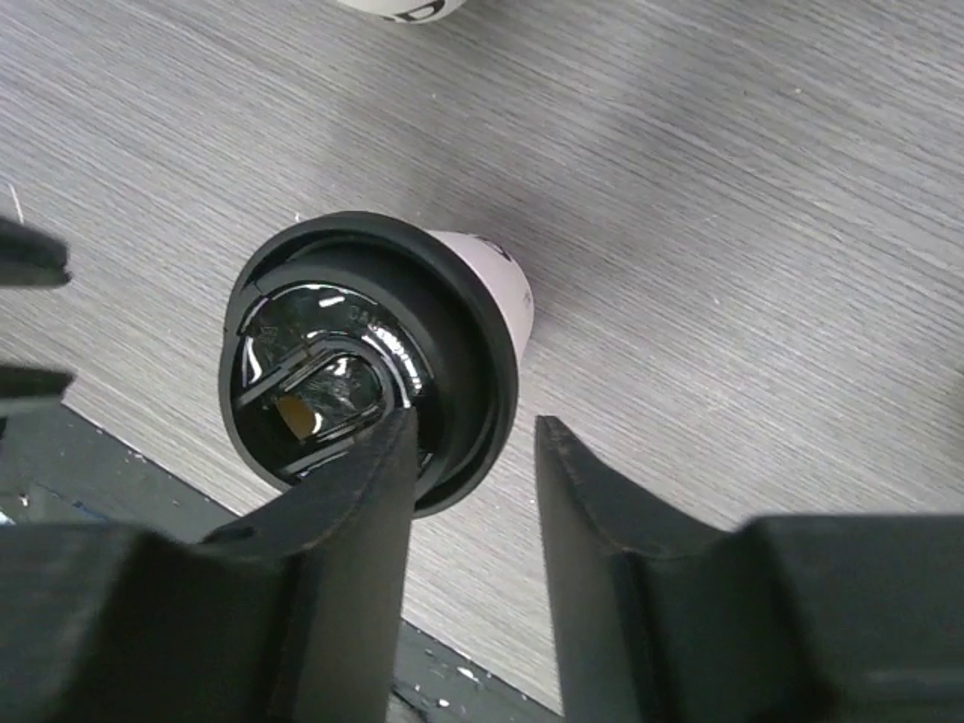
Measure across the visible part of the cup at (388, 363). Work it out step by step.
Physical size ≈ 8.0 cm
Edge pixels: (224, 331), (516, 389)
Size in the image = √((516 − 224)² + (389 − 331)²) = 298 px
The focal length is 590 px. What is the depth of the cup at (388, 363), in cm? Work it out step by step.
Depth = focal length × physical size ÷ size in the image = 590 × 8.0 ÷ 298 = 15.8 cm
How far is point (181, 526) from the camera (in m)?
0.349
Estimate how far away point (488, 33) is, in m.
0.236
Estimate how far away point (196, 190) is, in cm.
28.7
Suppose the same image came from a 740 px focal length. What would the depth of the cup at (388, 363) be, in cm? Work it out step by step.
Depth = focal length × physical size ÷ size in the image = 740 × 8.0 ÷ 298 = 19.9 cm
